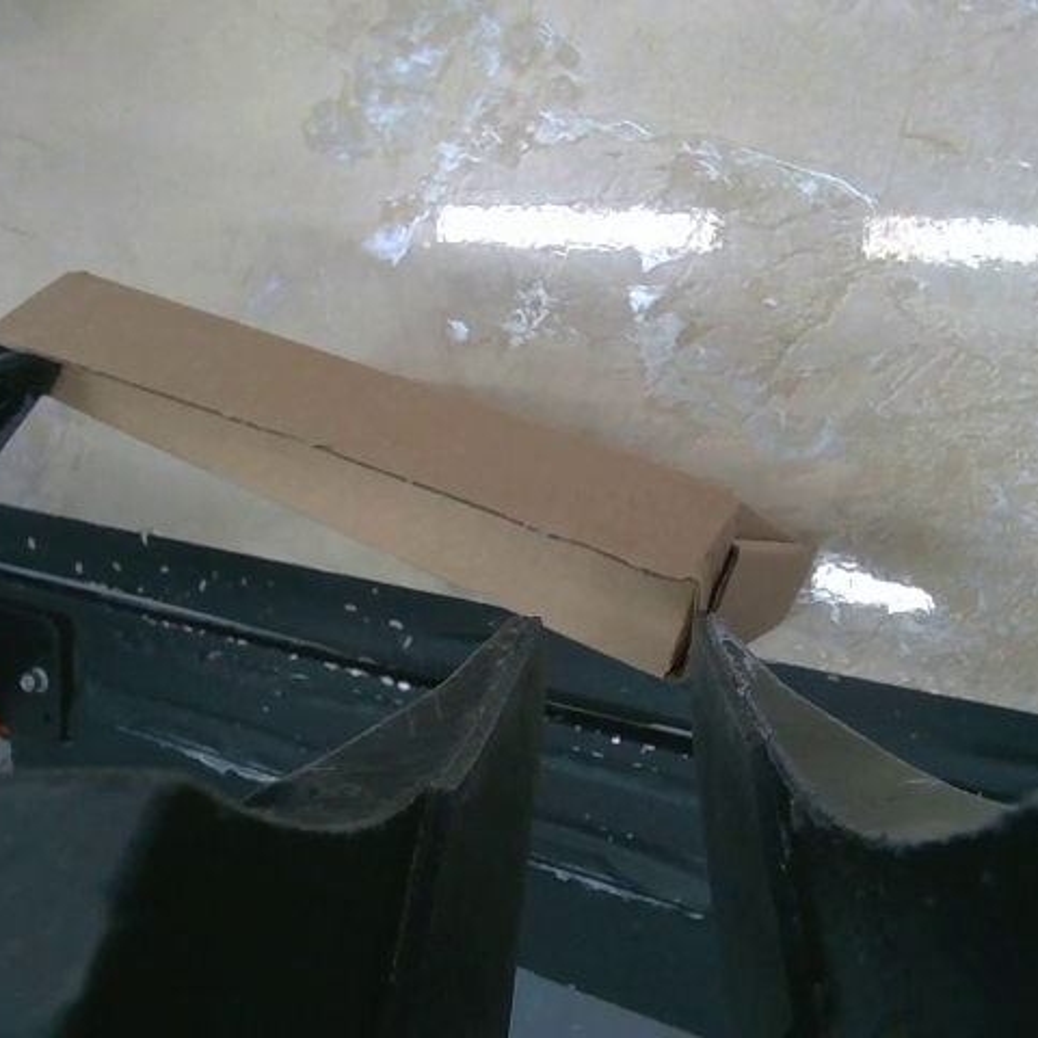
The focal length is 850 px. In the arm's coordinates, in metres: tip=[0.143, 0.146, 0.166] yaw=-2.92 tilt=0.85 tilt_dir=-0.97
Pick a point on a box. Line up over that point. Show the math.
Box: pixel (591, 539)
Going straight down, the gripper lands at: (666, 607)
Gap right in the image ≈ -0.014 m
Gap up in the image ≈ 0.013 m
Image right, in the arm's axes = (cos(yaw), sin(yaw)) = (cos(-2.92), sin(-2.92)) = (-0.976, -0.220)
Image up, in the arm's axes = (-sin(yaw), cos(yaw)) = (0.220, -0.976)
Move = gap right × image right + gap up × image up = -0.014 × (-0.976, -0.220) + 0.013 × (0.220, -0.976) = (0.017, -0.010) m
New position = tip + move = (0.143, 0.146) + (0.017, -0.010) = (0.160, 0.136) m
Length of the move = √(0.017² + (-0.010)²) = 0.01972 m
Lined up before moving (within 0.02 m)? 0.01972 < 0.02, so yes
